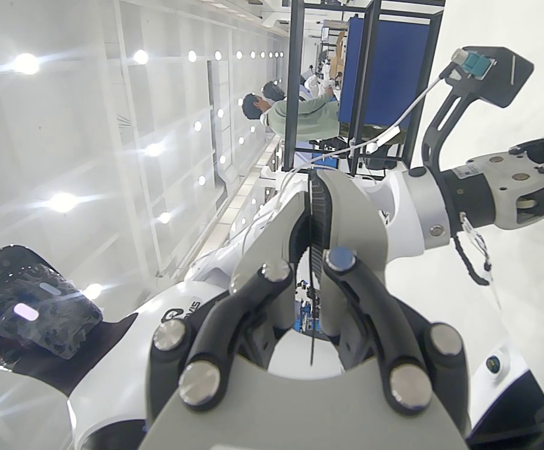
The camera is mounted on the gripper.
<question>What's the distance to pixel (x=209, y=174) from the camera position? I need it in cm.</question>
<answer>Somewhere near 619.5 centimetres.</answer>
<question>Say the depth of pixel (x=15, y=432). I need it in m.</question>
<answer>Approximately 3.233 metres.</answer>
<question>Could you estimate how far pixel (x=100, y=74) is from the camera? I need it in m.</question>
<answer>The depth is 3.600 metres.</answer>
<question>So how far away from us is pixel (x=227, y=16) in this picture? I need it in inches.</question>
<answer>I'd estimate 228.8 inches.</answer>
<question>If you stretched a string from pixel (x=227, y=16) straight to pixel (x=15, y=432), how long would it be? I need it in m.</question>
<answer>They're about 7.523 metres apart.</answer>
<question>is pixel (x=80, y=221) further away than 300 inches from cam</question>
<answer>No</answer>
